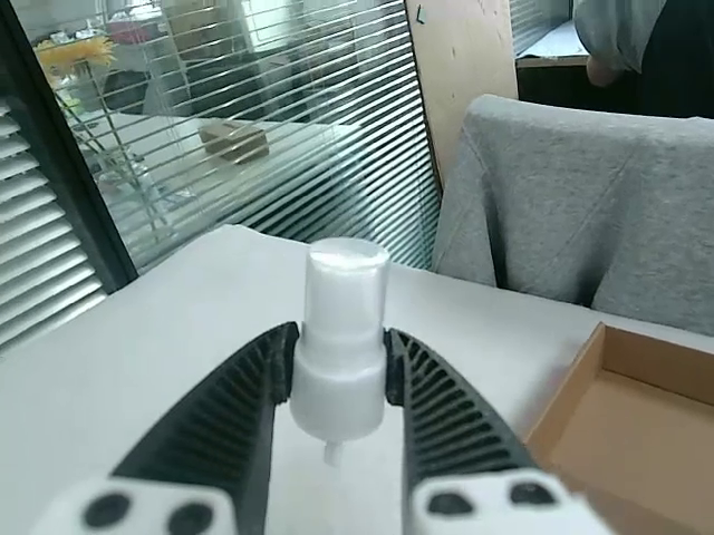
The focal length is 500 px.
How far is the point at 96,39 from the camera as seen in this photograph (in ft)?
2.22

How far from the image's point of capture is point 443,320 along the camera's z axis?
0.53 m

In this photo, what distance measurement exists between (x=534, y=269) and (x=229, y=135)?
1.867 ft

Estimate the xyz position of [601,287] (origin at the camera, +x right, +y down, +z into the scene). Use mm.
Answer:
(241, 20, 517)

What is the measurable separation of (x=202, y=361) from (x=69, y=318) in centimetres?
26.3

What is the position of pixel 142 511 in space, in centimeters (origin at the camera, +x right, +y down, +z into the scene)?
(-3.1, 3.4, 7.0)

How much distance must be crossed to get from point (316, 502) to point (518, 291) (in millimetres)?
331

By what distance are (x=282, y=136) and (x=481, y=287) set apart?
1.797ft

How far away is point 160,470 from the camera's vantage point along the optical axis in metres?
0.08

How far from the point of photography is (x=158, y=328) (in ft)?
2.00

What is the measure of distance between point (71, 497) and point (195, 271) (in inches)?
26.51

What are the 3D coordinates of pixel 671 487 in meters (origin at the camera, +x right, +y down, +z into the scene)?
(0.213, 0.154, 0.352)

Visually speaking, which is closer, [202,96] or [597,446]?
[597,446]

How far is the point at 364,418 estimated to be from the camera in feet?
0.45

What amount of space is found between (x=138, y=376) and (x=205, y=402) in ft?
1.63

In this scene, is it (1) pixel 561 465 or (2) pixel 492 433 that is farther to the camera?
(1) pixel 561 465

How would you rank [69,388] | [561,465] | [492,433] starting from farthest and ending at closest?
[69,388]
[561,465]
[492,433]

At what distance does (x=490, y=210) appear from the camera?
56.0 cm

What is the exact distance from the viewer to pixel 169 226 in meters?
0.80

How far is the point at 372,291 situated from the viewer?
12.7 centimetres

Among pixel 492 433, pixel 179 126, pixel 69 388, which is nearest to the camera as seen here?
pixel 492 433

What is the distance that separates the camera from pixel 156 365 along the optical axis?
551 millimetres
